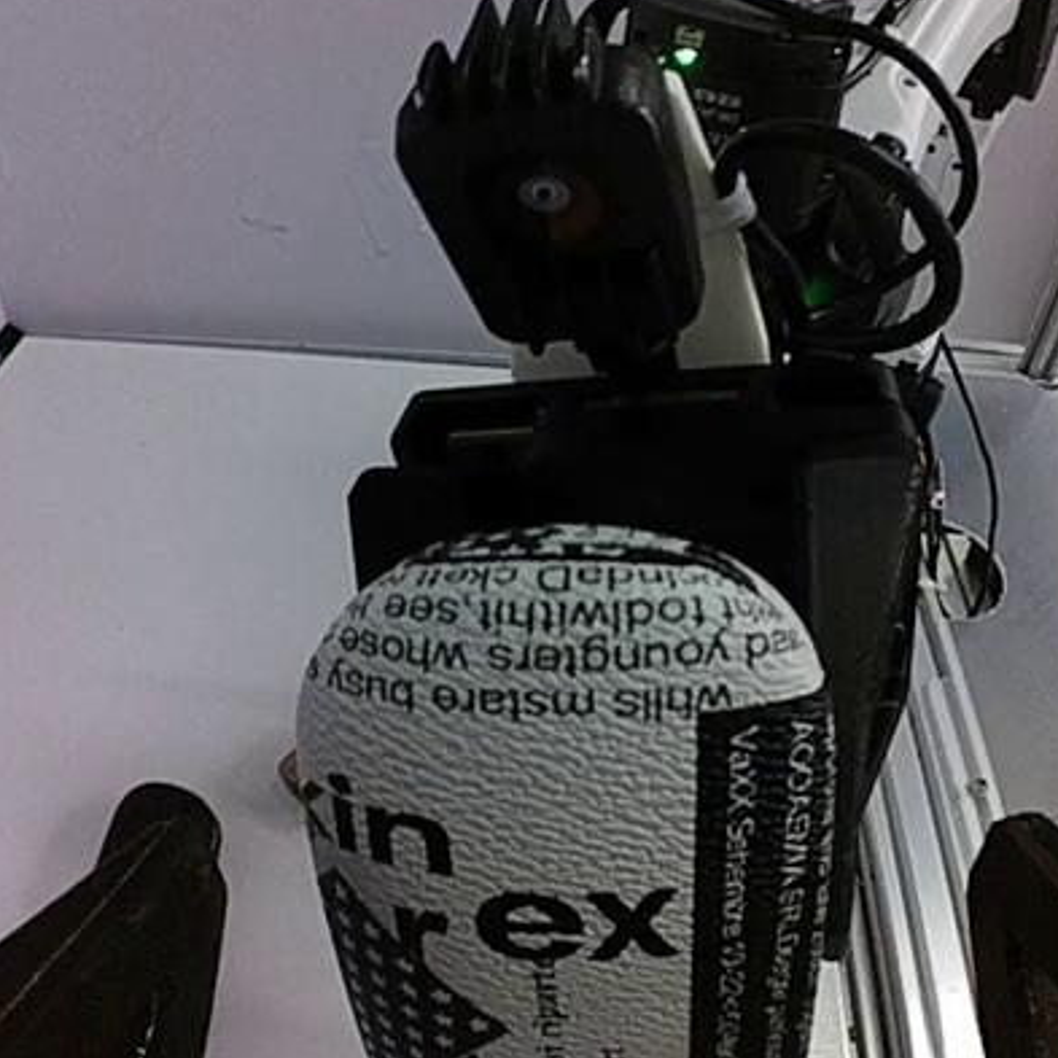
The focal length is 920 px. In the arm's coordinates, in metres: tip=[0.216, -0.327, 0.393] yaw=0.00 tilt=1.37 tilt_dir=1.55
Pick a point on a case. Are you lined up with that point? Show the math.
Case: at (569, 841)
Spot straight below the gripper: (591, 891)
Offset right in the picture ≈ -0.003 m
Offset up in the picture ≈ -0.002 m
Picture right, in the arm's axes = (cos(yaw), sin(yaw)) = (cos(0.00), sin(0.00)) = (1.000, 0.000)
Picture up, in the arm's axes = (-sin(yaw), cos(yaw)) = (0.000, 1.000)
Move = offset right · picture right + offset up · picture up = -0.003 · (1.000, 0.000) + (-0.002) · (0.000, 1.000) = (-0.003, -0.002) m
New position = tip + move = (0.216, -0.327) + (-0.003, -0.002) = (0.213, -0.329) m
Length of the move = √((-0.003)² + (-0.002)²) = 0.004 m
Lined up (within 0.02 m)? 0.004 < 0.02, so yes
